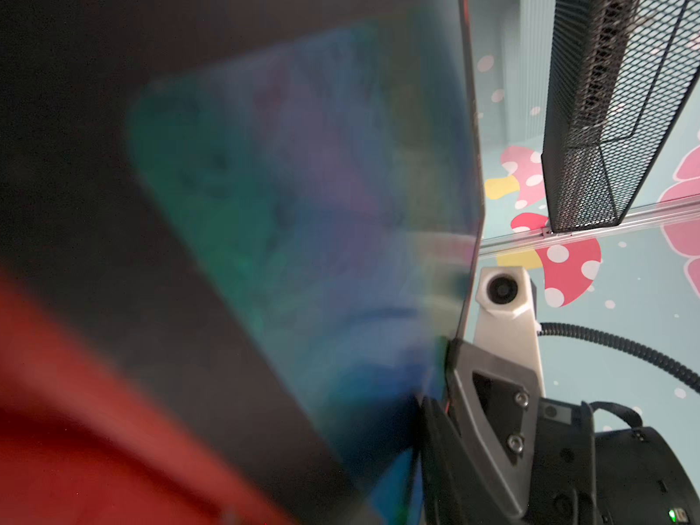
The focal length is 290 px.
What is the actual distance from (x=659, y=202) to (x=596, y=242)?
13.0 centimetres

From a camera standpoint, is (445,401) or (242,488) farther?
(445,401)

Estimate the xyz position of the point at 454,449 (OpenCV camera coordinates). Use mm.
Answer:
(23, 39, 65)

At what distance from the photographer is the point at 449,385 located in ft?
0.446

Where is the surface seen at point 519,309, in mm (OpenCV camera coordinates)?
(117, 30, 196)

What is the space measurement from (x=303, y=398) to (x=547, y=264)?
748mm

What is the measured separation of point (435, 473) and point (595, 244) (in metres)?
0.771

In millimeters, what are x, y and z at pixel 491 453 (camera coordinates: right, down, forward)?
(65, 81, 131)

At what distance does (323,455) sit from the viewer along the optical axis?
0.244ft

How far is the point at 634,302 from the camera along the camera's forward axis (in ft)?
1.839

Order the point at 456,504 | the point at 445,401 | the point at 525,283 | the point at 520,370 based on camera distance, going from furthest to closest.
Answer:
the point at 525,283 > the point at 520,370 > the point at 445,401 > the point at 456,504

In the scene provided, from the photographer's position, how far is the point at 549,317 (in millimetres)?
614

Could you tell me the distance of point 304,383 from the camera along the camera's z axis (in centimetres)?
7.1

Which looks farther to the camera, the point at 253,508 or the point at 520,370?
the point at 520,370

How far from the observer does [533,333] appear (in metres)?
0.189

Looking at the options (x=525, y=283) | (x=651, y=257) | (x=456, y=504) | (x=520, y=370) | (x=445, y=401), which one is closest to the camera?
(x=456, y=504)

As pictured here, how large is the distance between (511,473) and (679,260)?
725 millimetres

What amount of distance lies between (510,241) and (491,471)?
677 mm

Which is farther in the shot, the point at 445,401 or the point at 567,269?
the point at 567,269

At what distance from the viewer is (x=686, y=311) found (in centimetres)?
52.0

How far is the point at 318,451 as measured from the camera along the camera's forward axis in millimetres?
73

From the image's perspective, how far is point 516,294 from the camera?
204mm

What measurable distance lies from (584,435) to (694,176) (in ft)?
2.224
